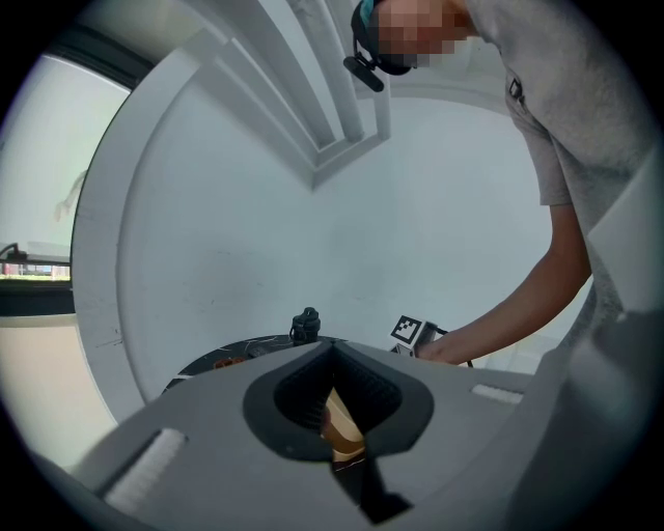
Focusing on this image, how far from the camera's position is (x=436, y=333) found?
0.977ft

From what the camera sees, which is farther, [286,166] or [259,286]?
[286,166]

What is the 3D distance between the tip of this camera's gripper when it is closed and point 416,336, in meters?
0.227

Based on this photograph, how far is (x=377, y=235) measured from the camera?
0.930 metres

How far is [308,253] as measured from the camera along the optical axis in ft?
3.543

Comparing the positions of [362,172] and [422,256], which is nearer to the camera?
[422,256]

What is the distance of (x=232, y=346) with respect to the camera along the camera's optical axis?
51.2cm

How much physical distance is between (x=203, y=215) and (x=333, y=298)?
826mm

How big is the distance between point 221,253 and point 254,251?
0.531ft

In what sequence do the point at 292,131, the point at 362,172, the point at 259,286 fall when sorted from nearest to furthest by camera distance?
the point at 259,286, the point at 292,131, the point at 362,172

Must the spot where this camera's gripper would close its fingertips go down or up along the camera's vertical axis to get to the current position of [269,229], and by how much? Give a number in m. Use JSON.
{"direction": "up", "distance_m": 0.224}

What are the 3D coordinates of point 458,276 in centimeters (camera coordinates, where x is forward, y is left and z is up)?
(75.8, -72.8, -6.6)

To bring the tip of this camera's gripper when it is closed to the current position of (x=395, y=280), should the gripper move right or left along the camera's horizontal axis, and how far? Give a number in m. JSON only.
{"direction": "right", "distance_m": 0.371}

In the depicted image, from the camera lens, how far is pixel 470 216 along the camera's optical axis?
2.413 feet

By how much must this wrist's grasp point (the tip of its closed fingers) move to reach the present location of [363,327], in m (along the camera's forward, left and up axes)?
(0.825, -0.193, -0.340)

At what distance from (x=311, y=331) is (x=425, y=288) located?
716 mm

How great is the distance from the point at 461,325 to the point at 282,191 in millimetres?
1272

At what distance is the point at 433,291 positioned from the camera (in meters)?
0.805

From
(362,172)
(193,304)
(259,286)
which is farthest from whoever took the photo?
(362,172)

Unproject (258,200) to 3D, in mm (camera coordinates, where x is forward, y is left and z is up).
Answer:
(628, 322, 285)

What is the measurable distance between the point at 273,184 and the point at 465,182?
1.142 meters

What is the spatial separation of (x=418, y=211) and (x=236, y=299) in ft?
3.472

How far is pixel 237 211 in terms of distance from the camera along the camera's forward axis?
530 millimetres

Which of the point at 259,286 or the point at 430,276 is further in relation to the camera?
the point at 430,276

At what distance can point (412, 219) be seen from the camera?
860 mm

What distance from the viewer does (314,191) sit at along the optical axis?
3.561 ft

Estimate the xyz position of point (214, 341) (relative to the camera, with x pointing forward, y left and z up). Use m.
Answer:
(0.459, 0.430, -0.282)
